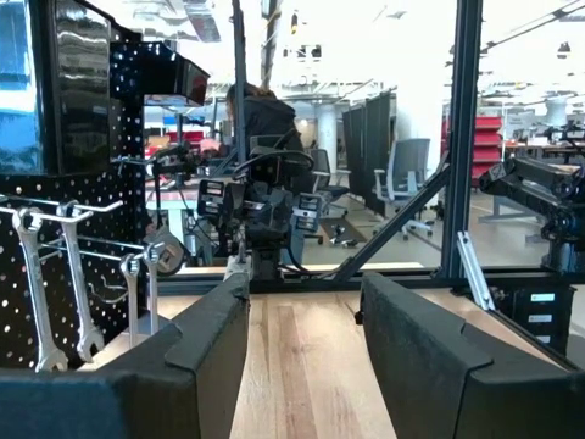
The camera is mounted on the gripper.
### Is pixel x=450, y=162 nearer the camera than pixel x=289, y=42, or is it the reverse? Reply in plain English.
In this photo, of pixel x=450, y=162 and pixel x=289, y=42, the one closer to the camera is pixel x=450, y=162.

### From this vantage point, how far off is pixel x=107, y=74 (meters)? Reply in plain English.
From the lens, pixel x=107, y=74 is about 0.4 metres away.

### How much distance separates the camera from pixel x=500, y=23 (meters)? Reply in plain English.
Measured from the camera, pixel x=500, y=23 is 4.4 metres away.

